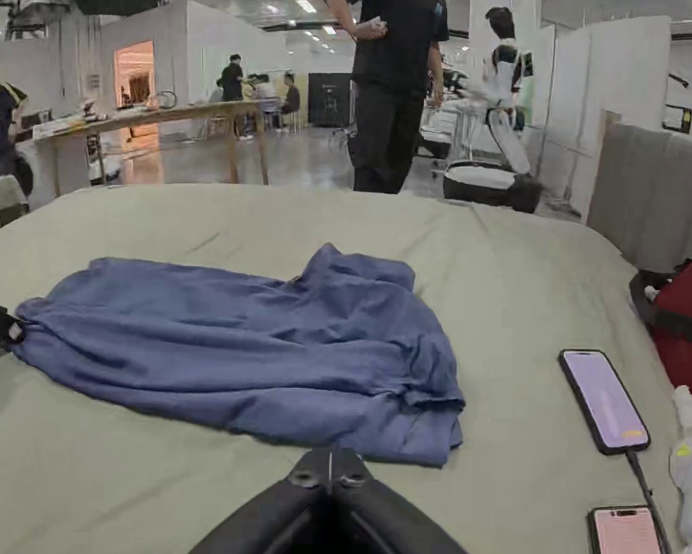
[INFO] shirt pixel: <237, 344>
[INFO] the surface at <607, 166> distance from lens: 0.81 meters
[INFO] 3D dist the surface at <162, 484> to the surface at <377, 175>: 1.59 meters
